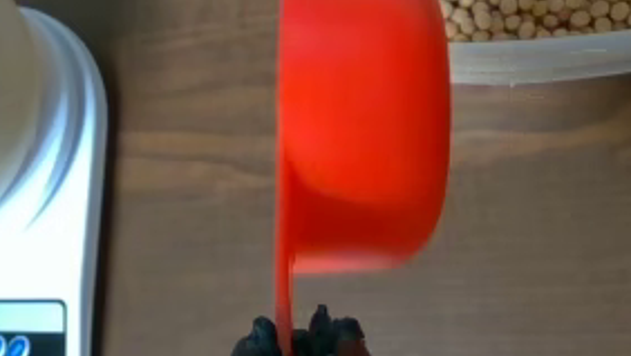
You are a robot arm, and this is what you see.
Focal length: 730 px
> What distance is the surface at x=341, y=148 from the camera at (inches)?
3.6 inches.
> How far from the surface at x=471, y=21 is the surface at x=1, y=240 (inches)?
Roughly 9.7 inches in a straight line.
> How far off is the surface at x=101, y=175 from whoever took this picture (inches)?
Close to 14.2 inches.
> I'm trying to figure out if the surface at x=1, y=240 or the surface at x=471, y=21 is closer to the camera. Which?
Should be the surface at x=471, y=21.
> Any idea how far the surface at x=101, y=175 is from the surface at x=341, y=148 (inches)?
They're about 11.5 inches apart.
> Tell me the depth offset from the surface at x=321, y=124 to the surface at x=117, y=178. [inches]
Looks like 11.0 inches.
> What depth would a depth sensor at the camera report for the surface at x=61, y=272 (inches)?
I'd say 13.6 inches.
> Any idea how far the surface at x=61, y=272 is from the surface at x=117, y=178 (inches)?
Roughly 2.2 inches.
